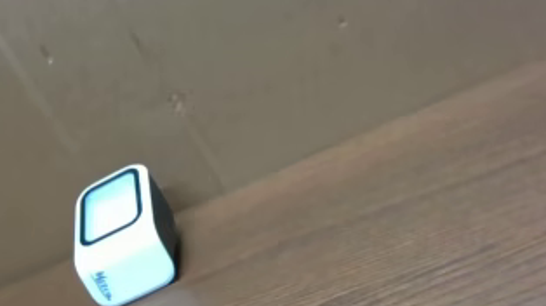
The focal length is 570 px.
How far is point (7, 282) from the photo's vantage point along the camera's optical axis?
74.5cm

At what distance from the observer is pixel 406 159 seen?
1.784 feet

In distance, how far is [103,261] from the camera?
515 mm

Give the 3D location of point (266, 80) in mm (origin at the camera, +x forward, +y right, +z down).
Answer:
(618, -8, -76)

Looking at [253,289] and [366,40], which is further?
[366,40]

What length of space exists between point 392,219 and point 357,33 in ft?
0.715

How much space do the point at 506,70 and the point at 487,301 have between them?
1.091 ft

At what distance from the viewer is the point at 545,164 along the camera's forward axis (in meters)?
0.442

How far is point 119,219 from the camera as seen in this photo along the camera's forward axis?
1.776 feet

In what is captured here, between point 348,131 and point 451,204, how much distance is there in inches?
8.17

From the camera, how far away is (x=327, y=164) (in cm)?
60.9

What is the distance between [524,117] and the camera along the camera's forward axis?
516 millimetres

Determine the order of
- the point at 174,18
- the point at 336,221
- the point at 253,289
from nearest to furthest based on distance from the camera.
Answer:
the point at 253,289 < the point at 336,221 < the point at 174,18

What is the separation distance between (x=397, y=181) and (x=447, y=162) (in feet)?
0.147

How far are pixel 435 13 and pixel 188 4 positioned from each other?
0.246 metres

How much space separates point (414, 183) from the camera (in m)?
0.500

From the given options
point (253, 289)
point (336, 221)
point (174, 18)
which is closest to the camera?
point (253, 289)

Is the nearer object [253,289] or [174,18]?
[253,289]

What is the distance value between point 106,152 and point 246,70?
194 millimetres

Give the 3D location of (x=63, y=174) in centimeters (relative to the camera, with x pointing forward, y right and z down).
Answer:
(67.4, -25.8, 2.6)

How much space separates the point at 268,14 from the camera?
23.21 inches

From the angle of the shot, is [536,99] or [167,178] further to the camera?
[167,178]

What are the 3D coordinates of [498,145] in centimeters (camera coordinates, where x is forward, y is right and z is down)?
(49.4, 18.7, -0.5)
